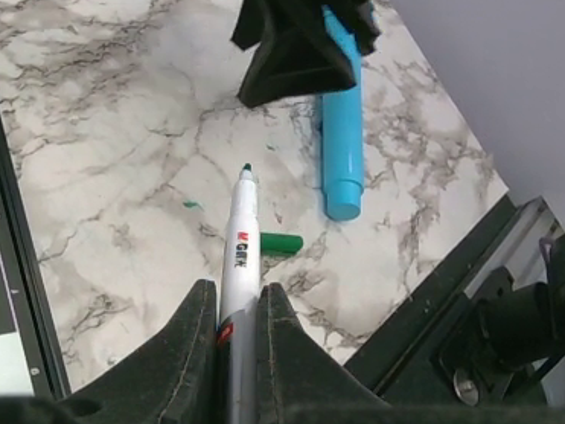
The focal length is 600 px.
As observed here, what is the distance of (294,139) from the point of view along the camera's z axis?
1.576ft

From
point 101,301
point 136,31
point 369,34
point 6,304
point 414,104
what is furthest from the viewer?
point 414,104

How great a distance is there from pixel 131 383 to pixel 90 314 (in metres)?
0.23

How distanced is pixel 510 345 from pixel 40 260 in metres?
0.40

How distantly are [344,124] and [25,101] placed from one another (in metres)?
0.25

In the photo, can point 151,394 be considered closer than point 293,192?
Yes

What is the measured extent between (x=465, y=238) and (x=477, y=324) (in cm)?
11.0

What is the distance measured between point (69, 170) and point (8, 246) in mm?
75

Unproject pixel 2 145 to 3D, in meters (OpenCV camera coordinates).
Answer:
(-0.132, -0.031, 0.278)

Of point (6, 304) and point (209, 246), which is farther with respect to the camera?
point (209, 246)

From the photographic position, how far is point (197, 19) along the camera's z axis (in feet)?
1.52

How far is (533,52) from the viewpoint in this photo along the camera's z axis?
2.384 ft

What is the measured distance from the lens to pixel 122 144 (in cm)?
35.7

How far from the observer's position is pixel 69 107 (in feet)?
1.12

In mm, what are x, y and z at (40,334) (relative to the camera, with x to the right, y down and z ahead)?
(-103, 52, 251)

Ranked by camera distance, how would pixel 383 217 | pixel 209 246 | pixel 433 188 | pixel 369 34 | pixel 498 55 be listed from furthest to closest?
pixel 498 55 → pixel 433 188 → pixel 383 217 → pixel 209 246 → pixel 369 34

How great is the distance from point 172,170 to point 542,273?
1.599ft

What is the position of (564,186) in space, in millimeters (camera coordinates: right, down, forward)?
(358, -32, 764)

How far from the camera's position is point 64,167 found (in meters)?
0.32

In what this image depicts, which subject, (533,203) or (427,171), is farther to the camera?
(533,203)

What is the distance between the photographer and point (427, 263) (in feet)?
1.76

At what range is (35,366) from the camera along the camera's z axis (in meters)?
0.24

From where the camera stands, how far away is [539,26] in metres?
0.71
